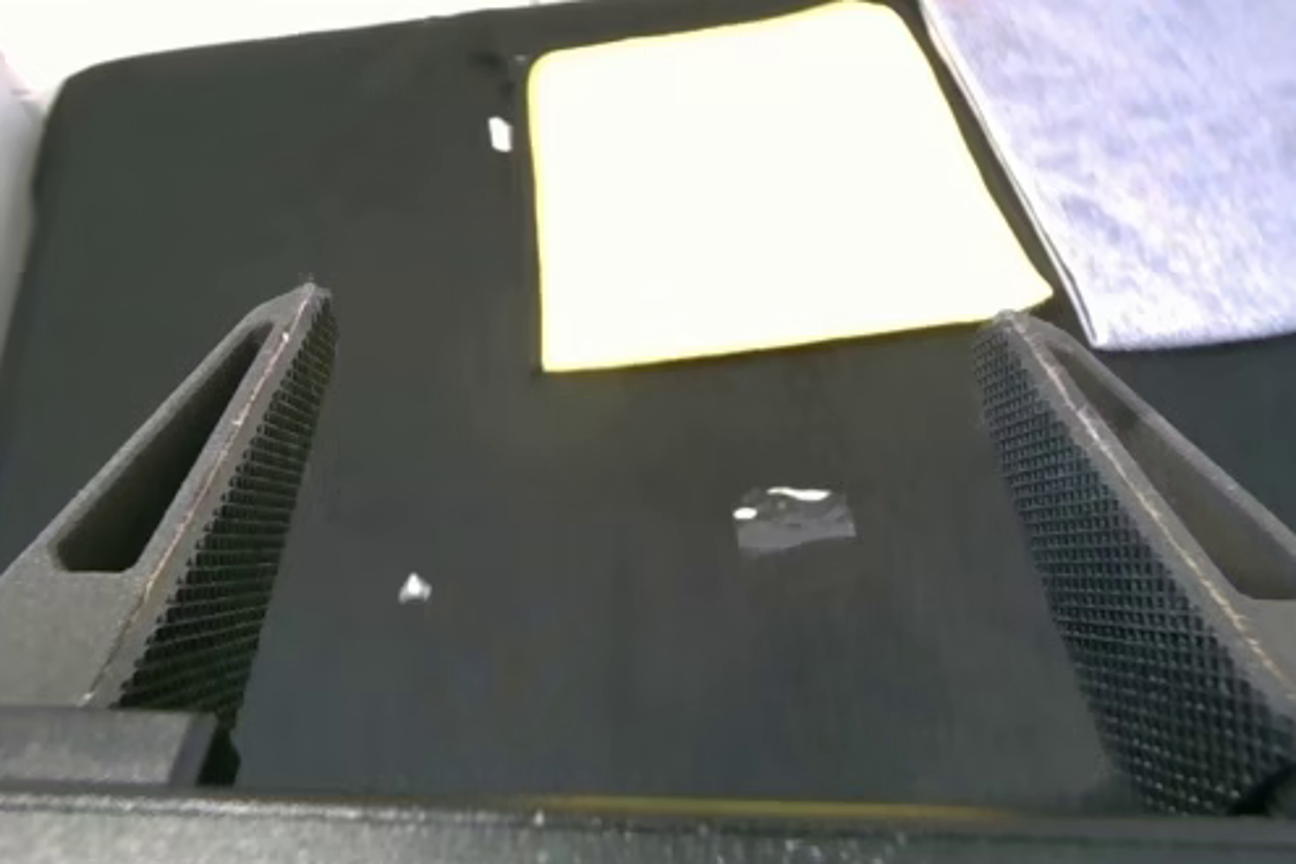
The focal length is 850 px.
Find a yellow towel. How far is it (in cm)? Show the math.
Pixel: (763, 187)
Edge pixels: (535, 212), (968, 152)
Apparent span = √((968 − 535)² + (212 − 152)²) = 437 px
Actual span ≈ 28.8 cm
Distance = focal length × actual span / apparent span = 850 × 28.8 / 437 = 56.0 cm
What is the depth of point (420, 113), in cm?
60.8
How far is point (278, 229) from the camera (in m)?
0.557
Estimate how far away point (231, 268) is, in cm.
54.0
